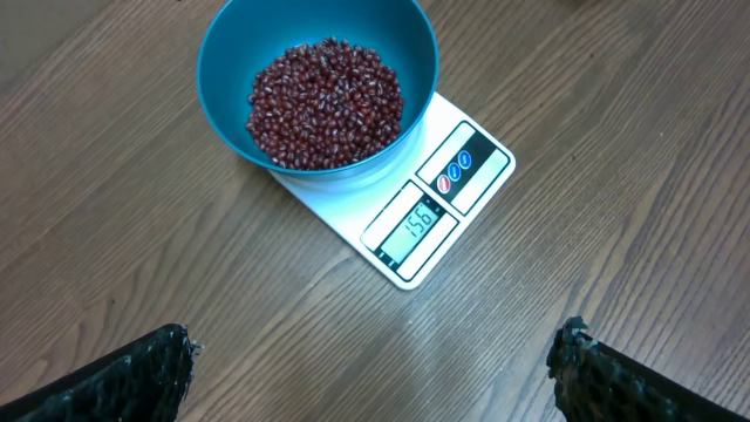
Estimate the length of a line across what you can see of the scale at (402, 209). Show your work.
Real span ≈ 15.1 cm
Opposite edges: (340, 234), (454, 105)
Span in pixels = √((454 − 340)² + (234 − 105)²) = 172 px
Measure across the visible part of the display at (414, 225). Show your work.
Real span ≈ 5.1 cm
Opposite edges: (390, 255), (429, 209)
Span in pixels = √((429 − 390)² + (255 − 209)²) = 60 px
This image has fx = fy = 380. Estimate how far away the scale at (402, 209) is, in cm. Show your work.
Depth = focal length × real span / span in pixels = 380 × 15.1 / 172 = 33.4 cm
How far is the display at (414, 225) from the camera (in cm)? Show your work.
Depth = focal length × real span / span in pixels = 380 × 5.1 / 60 = 32.3 cm
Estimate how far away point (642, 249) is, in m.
0.32
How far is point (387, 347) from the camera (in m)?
0.31
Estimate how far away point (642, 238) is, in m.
0.32
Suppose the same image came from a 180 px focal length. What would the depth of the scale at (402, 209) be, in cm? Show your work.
Depth = focal length × real span / span in pixels = 180 × 15.1 / 172 = 15.8 cm
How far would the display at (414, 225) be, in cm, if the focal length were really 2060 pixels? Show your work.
Depth = focal length × real span / span in pixels = 2060 × 5.1 / 60 = 175.1 cm
